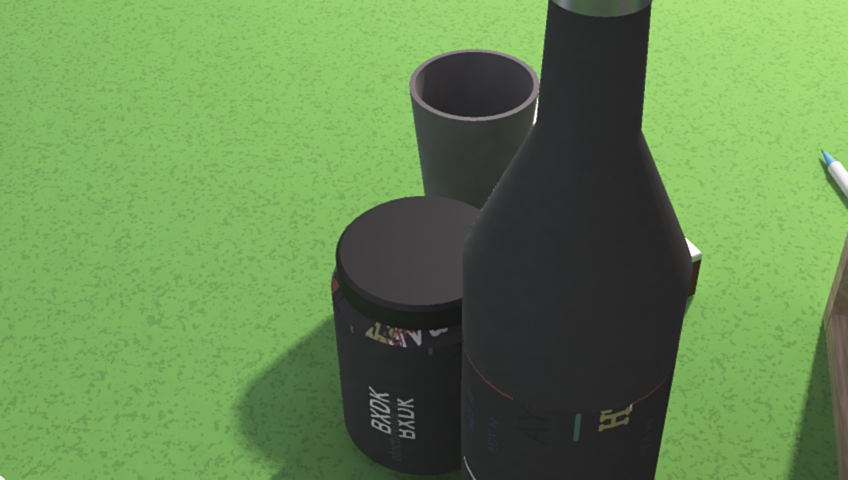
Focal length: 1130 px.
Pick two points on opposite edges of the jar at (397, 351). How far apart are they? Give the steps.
True span ≈ 12.8 cm
Edge pixels: (389, 468), (409, 197)
Apparent span = √((409 - 389)² + (468 - 197)²) = 272 px
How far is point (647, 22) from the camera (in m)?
0.311
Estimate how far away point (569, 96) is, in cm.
32.0
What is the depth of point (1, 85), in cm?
80.4
